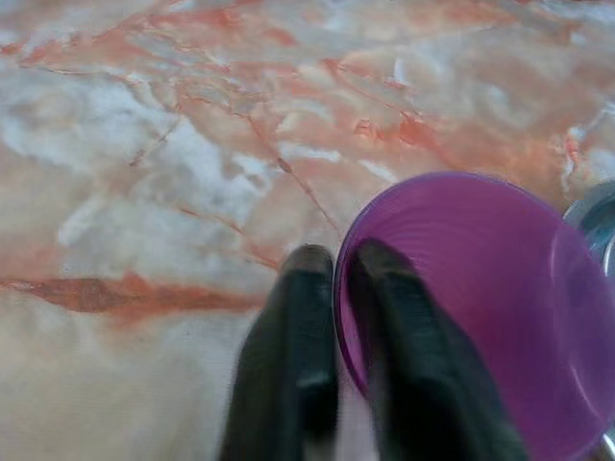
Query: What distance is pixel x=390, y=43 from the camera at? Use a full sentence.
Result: The range from the camera to pixel x=390, y=43 is 312 mm.
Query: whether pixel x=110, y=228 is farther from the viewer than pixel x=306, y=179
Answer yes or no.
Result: no
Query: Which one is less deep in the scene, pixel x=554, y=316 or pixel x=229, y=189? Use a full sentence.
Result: Between pixel x=554, y=316 and pixel x=229, y=189, the one closer to the camera is pixel x=554, y=316.
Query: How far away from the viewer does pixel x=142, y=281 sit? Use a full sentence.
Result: Pixel x=142, y=281 is at a depth of 177 mm.
